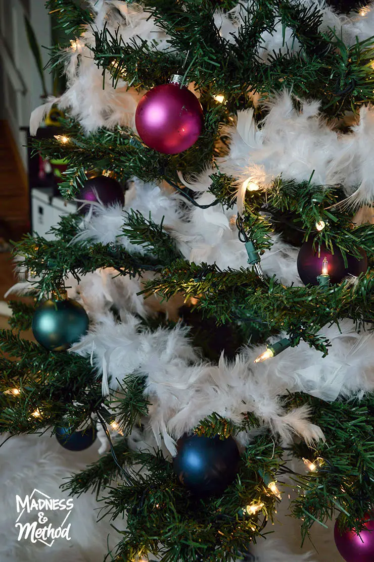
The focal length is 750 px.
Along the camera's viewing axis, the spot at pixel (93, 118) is 97.9 cm out.
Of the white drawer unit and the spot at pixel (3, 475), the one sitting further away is the white drawer unit.
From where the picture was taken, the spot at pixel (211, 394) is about 87.2 cm away.
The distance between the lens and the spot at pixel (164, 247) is 93.8 cm.
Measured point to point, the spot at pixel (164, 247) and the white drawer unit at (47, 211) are 126.3 cm apart.
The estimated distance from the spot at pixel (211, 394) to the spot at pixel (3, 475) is 40.5 cm.
